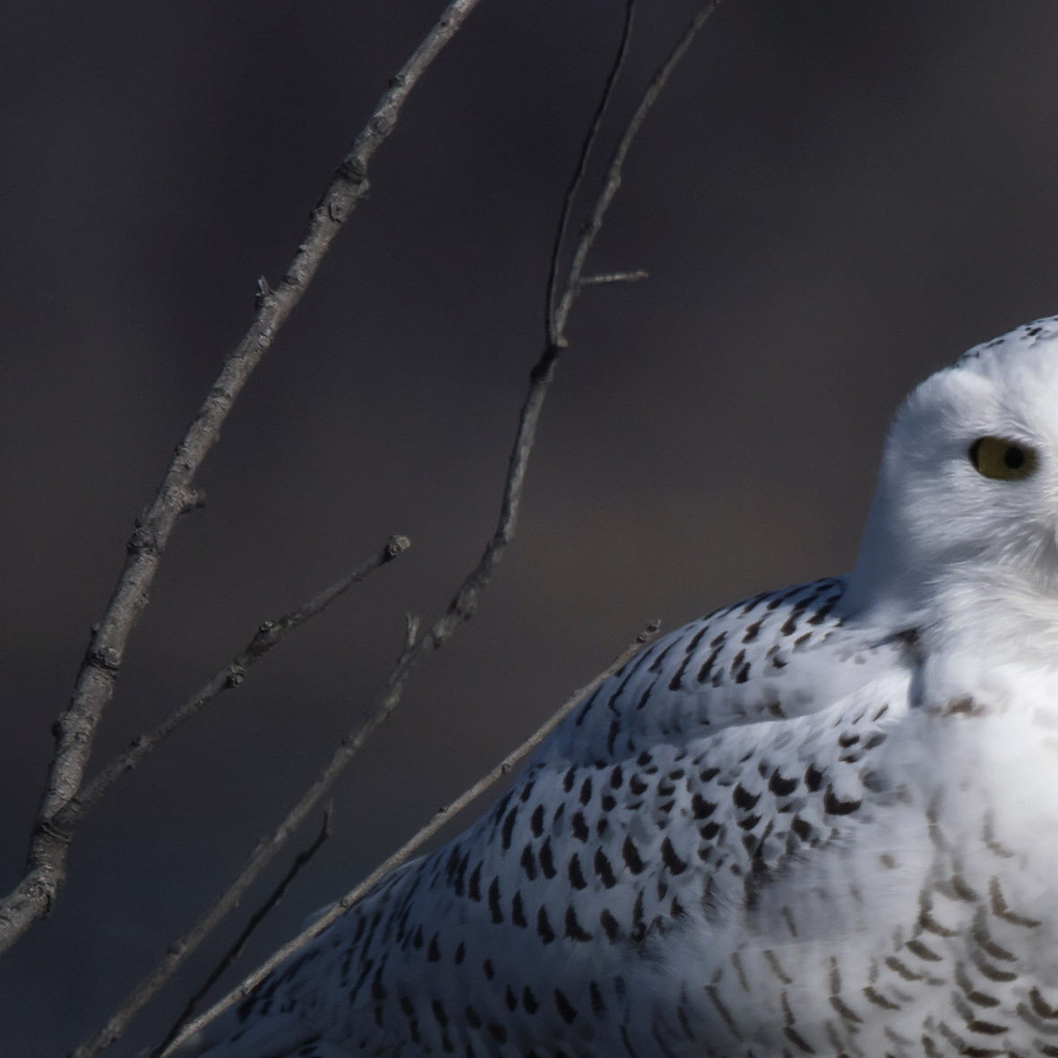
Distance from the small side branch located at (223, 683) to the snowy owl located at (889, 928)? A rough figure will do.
39 cm
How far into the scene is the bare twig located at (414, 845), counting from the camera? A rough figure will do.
106 cm
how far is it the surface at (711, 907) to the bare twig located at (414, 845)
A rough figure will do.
31 cm
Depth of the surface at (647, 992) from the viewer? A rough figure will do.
139 cm
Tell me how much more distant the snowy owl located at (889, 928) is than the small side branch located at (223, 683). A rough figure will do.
31 cm
